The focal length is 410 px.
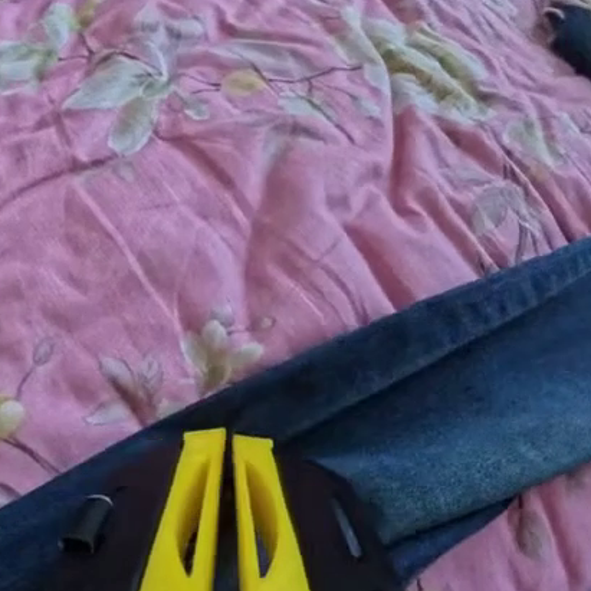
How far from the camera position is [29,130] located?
0.299 metres

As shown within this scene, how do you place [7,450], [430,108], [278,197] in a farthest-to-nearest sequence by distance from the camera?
[430,108]
[278,197]
[7,450]

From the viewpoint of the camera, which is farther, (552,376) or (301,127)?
(301,127)

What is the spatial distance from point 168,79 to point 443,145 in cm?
26.0

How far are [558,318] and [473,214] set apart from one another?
0.365 feet

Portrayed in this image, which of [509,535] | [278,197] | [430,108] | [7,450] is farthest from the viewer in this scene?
[430,108]

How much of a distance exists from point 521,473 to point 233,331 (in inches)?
7.84

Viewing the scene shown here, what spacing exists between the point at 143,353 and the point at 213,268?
7.3 centimetres

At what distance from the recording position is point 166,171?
0.990 feet

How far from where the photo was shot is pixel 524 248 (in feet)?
1.138

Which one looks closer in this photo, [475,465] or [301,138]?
[475,465]

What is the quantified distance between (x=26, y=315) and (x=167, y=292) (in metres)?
0.091

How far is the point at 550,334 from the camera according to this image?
0.291 m

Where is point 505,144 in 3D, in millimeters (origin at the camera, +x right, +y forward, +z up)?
(224, 413, 175)

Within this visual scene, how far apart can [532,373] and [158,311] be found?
258mm

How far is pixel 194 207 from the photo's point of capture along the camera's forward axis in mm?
289

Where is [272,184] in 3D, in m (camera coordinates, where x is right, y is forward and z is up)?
(-0.016, 0.313, 0.085)

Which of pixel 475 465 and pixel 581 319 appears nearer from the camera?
pixel 475 465

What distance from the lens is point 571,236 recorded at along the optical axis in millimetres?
375

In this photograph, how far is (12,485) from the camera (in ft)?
0.548

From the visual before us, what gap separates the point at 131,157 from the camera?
0.303m

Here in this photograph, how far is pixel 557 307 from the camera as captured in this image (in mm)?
308

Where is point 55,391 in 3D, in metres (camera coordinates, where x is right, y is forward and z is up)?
(-0.136, 0.200, -0.047)
